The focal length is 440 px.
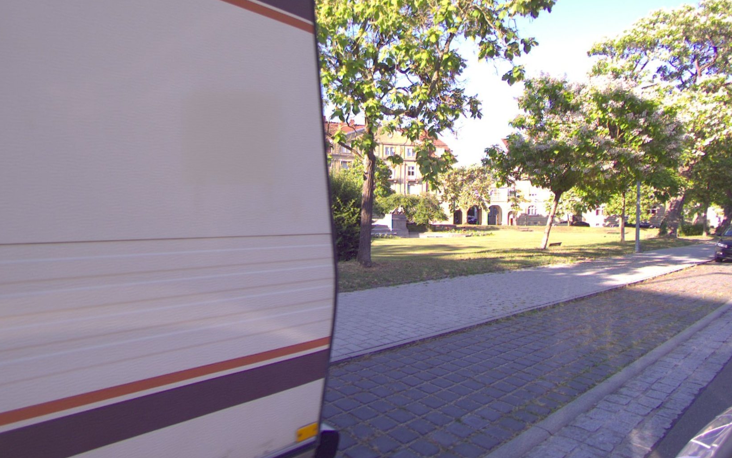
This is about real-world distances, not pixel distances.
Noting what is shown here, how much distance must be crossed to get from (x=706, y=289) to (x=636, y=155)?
6.91 m

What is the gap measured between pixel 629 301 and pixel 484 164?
9632 mm

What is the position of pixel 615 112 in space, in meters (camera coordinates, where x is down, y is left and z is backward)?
(-3.30, -7.34, -13.29)

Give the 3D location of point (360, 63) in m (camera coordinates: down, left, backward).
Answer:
(-0.52, 0.02, -1.46)

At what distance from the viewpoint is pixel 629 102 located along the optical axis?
1324 cm

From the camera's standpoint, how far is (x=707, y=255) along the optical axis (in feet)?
59.3

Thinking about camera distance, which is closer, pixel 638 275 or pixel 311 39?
pixel 311 39

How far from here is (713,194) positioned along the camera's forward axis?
152 feet

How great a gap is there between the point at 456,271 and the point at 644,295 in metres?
3.74

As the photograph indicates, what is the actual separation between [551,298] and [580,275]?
3.53 meters

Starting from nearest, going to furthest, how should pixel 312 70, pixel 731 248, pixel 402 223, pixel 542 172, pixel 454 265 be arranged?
pixel 312 70
pixel 454 265
pixel 542 172
pixel 731 248
pixel 402 223

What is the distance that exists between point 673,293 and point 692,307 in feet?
5.12

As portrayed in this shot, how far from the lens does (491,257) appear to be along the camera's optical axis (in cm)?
1318

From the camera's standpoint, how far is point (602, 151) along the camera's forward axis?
1359cm

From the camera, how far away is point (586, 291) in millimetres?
9128

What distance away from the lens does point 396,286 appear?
8668 millimetres

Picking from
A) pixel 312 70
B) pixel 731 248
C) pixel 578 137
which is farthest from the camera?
pixel 731 248

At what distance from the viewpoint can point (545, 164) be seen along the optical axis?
49.1ft

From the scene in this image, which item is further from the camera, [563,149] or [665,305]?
[563,149]

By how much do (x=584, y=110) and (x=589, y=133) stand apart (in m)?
1.71

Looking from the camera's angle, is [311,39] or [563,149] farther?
[563,149]

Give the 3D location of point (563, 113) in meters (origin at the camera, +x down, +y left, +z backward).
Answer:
(-3.75, -6.63, -15.12)

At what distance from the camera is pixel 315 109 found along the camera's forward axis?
1648mm
